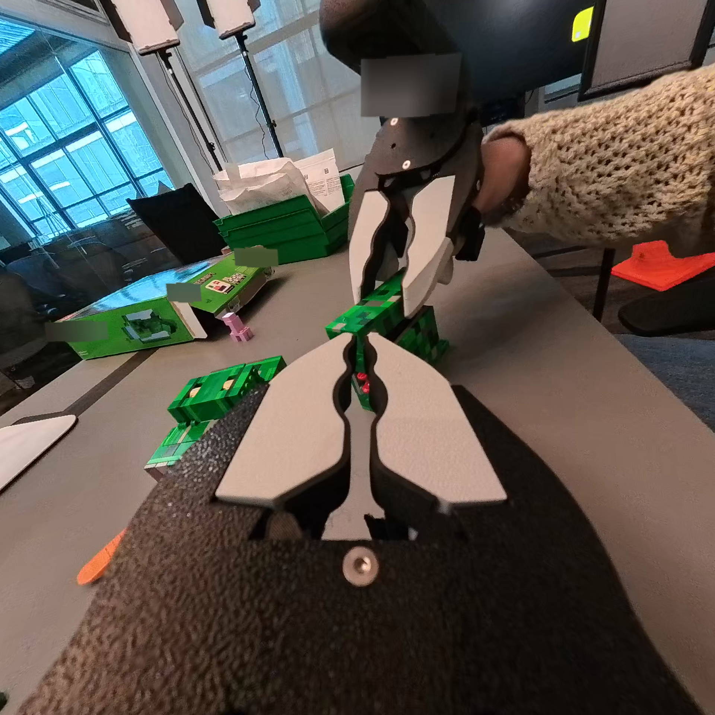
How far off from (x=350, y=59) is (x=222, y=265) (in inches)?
16.89

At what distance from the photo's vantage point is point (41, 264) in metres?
2.920

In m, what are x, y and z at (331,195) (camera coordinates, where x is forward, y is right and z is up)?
(0.743, -0.065, 0.402)

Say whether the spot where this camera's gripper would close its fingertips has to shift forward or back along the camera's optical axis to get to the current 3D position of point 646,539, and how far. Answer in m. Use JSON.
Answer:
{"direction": "back", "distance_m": 0.018}

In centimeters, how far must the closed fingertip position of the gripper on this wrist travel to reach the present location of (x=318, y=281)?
42.0

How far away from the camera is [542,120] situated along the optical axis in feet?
0.771

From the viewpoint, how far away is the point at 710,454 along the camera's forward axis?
0.145 metres

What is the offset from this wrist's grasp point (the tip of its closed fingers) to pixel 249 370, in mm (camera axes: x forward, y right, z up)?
(63, -75, -18)

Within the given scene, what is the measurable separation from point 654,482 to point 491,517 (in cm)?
14.3

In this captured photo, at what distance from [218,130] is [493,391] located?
4.907 m

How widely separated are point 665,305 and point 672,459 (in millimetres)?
376

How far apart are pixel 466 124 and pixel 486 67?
2.863 m

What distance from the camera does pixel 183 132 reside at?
3569 millimetres

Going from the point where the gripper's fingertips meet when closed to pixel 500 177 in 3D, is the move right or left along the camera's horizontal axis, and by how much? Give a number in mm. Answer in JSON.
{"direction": "right", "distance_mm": 108}

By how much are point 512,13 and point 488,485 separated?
123.91 inches

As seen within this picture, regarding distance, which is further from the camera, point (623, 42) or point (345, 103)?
point (345, 103)

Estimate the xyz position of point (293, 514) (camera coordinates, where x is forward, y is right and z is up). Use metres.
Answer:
(0.065, -0.014, -0.034)

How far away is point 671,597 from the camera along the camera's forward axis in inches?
4.37

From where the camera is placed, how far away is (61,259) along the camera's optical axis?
9.892 ft

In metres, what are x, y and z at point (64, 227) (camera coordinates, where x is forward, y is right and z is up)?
(4.113, -4.021, 1.785)

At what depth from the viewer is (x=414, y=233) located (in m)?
0.200

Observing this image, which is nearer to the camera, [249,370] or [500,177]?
[249,370]

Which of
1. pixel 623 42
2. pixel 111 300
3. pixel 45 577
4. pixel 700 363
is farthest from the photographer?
pixel 623 42

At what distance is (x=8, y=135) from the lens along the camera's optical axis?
375.2 cm

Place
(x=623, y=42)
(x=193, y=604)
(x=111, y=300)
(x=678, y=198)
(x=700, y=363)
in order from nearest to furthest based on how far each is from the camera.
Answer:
1. (x=193, y=604)
2. (x=678, y=198)
3. (x=700, y=363)
4. (x=111, y=300)
5. (x=623, y=42)

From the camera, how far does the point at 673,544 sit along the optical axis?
0.123 metres

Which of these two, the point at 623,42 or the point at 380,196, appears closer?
the point at 380,196
